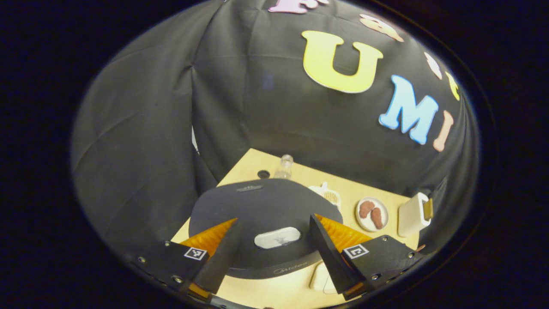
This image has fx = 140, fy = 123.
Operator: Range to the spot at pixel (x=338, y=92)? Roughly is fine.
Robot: 456 millimeters
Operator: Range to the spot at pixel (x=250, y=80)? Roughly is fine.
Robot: 505 millimeters
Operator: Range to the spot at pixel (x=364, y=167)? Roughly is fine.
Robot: 638 millimeters
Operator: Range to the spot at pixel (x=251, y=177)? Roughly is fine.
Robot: 603 millimeters
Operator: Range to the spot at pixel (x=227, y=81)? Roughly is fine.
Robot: 519 millimeters
